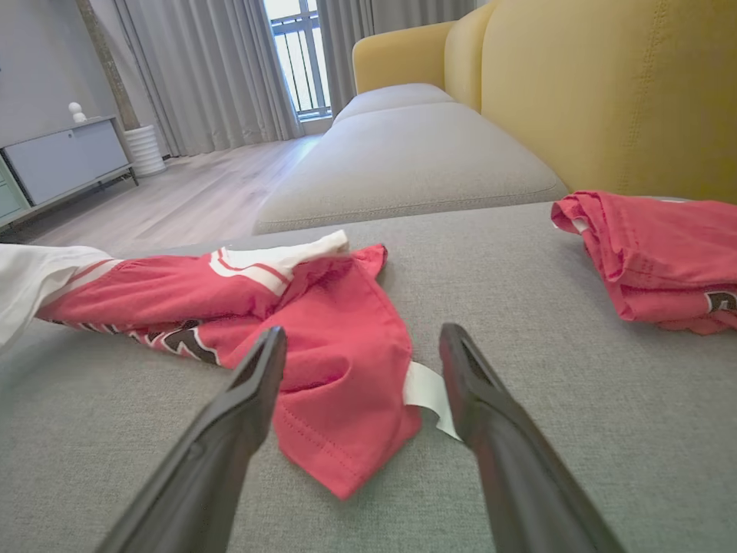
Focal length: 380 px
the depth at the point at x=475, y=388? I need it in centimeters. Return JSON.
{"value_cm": 8.1}
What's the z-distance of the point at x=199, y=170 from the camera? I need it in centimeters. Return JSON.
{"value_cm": 300.9}
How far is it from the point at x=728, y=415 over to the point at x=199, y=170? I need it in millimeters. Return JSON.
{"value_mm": 3335}
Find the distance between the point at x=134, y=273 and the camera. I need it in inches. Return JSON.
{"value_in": 11.4}
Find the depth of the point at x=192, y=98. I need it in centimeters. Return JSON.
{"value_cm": 359.9}
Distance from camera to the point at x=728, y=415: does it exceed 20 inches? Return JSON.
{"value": false}
